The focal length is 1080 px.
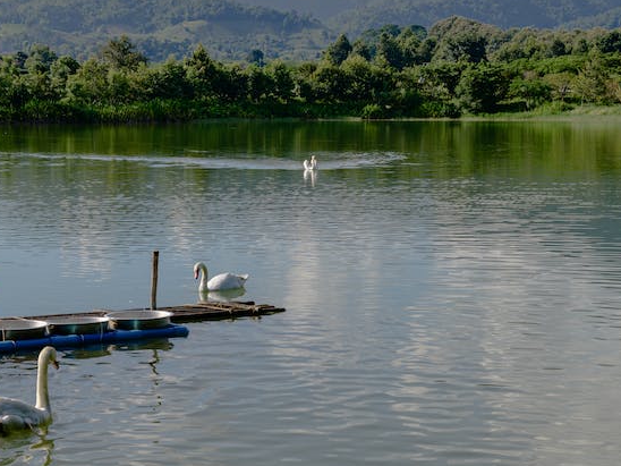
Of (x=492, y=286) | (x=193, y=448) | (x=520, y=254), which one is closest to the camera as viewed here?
(x=193, y=448)

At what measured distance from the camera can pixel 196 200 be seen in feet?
170

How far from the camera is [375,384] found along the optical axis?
65.8 feet

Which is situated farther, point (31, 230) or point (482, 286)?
point (31, 230)

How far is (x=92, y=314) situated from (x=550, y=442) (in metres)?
11.6

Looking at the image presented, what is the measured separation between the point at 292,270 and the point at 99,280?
5737mm

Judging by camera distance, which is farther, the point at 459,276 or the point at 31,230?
the point at 31,230

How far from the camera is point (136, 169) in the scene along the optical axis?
233 ft

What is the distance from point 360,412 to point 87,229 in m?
24.6

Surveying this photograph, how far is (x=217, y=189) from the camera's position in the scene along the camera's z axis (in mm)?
56991

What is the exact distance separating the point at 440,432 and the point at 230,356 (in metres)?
6.25

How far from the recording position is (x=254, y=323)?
25.4 m

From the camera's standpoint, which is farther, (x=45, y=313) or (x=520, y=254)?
(x=520, y=254)

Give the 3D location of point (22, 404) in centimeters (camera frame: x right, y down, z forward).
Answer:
(-458, 271, 1741)

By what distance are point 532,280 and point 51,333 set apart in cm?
1366

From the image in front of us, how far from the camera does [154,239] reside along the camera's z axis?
38697mm

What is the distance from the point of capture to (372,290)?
28972mm

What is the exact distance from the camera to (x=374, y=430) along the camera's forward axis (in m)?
17.5

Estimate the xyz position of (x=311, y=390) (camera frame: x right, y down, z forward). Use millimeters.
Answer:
(12, 2848, 19717)

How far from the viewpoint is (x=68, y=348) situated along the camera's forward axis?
74.8 feet

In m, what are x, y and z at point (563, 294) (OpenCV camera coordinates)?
(6.60, 1.60, 28.17)

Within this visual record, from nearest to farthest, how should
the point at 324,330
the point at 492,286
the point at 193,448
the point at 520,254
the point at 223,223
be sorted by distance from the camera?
the point at 193,448 → the point at 324,330 → the point at 492,286 → the point at 520,254 → the point at 223,223

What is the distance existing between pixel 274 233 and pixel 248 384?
20.5 metres
